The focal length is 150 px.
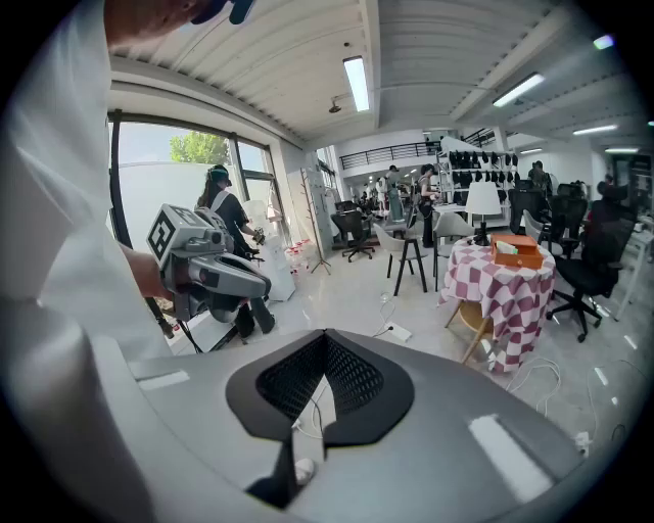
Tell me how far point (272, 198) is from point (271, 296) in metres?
1.939

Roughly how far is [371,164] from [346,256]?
3.432 metres

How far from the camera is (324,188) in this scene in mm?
3410

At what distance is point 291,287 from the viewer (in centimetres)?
205.4

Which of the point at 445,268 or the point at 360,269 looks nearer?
the point at 445,268

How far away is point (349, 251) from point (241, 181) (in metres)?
2.240

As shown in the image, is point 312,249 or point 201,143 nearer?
point 201,143

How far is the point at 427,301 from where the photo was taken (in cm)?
135.7

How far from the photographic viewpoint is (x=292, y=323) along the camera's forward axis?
1.530 metres

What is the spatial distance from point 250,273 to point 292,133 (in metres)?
3.927

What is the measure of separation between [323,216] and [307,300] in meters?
1.937

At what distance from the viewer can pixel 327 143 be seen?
339.2cm

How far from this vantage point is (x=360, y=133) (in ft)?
10.031

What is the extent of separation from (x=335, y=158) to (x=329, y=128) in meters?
1.569

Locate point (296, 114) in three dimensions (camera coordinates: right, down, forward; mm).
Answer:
(-563, -2663, 2260)

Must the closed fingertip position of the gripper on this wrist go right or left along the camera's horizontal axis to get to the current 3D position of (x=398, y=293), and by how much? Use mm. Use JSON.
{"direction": "right", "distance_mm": 797}

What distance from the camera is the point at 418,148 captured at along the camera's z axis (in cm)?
370.3

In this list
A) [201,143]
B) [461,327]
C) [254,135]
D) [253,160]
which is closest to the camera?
[461,327]

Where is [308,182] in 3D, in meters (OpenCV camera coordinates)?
(-0.343, -1.361, 2.641)

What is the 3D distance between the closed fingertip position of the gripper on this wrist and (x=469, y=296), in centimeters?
89.3

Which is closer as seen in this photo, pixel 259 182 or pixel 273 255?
pixel 273 255

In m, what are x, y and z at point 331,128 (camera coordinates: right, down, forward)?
(0.110, -3.067, 3.050)

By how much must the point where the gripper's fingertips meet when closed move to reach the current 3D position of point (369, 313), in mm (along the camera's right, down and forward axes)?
(423, 498, 1332)

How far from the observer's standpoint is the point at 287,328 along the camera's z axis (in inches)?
57.96

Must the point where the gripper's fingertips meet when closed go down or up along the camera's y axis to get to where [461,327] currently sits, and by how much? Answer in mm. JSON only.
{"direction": "down", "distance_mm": 520}

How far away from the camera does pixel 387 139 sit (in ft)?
12.840

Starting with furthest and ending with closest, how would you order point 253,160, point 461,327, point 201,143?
point 253,160 → point 201,143 → point 461,327
